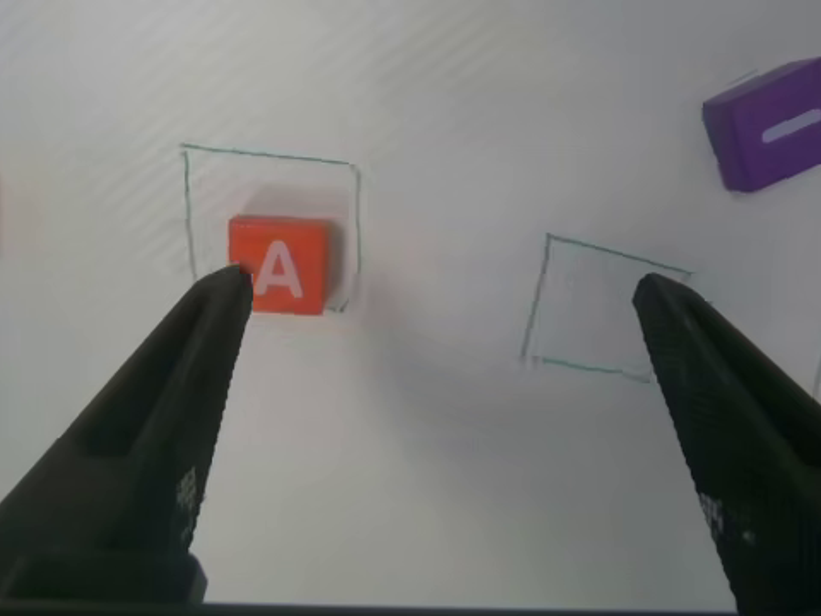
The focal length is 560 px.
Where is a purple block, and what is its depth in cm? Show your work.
Position in the image: (770, 118)
Edges: (757, 77), (796, 173)
Apparent size = √((796 − 757)² + (173 − 77)²) = 104 px
Physical size ≈ 3.1 cm
Distance = focal length × physical size / apparent size = 560 × 3.1 / 104 = 16.7 cm
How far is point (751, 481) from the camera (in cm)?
8.8
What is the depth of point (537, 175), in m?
0.18
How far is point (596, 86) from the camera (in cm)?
17.3
